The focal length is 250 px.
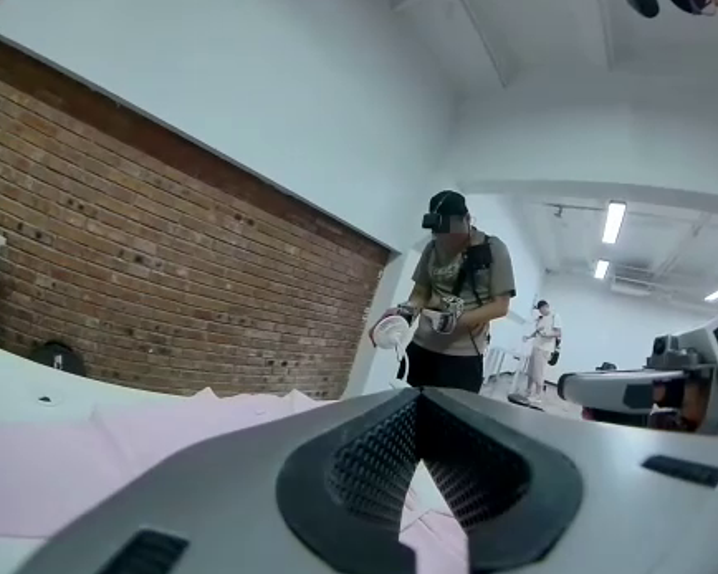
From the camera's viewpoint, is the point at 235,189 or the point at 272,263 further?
the point at 272,263

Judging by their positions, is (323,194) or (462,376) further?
(323,194)

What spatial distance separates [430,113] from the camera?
5.737ft

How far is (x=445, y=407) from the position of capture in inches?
3.46

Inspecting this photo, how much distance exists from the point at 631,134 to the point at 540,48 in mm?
1087

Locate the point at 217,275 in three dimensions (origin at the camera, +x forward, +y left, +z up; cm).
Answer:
(129.8, 75.2, 5.2)

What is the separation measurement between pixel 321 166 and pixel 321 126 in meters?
0.23

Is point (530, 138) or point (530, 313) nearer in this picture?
point (530, 138)

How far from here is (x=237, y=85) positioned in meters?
0.97

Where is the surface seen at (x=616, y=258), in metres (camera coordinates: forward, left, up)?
(3.185, -4.870, 0.458)

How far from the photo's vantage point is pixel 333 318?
72.24 inches

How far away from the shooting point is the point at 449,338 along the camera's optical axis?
3.797 feet

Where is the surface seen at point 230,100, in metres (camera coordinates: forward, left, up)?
(0.984, 0.654, 0.854)

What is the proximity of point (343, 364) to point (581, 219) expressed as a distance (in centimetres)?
387.3

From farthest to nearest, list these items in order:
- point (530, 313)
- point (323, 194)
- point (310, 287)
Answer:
point (530, 313) > point (310, 287) > point (323, 194)

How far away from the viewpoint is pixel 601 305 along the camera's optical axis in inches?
146.31

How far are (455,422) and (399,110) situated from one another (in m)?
2.02

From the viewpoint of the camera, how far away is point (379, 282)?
2033 mm

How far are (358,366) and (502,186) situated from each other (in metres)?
1.82

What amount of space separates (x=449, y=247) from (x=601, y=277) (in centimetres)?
507.9

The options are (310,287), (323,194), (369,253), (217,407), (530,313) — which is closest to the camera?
(217,407)

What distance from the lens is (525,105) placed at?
1409 mm

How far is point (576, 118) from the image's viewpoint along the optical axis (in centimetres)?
109.8
